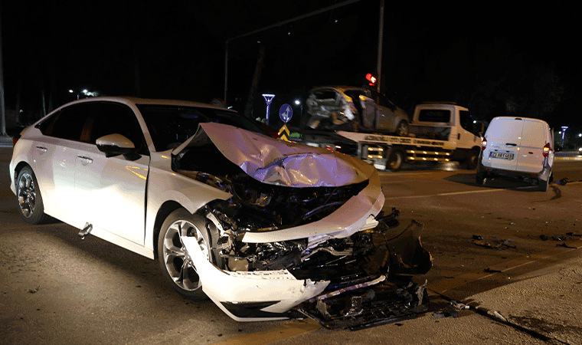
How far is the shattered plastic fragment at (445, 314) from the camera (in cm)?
403.1
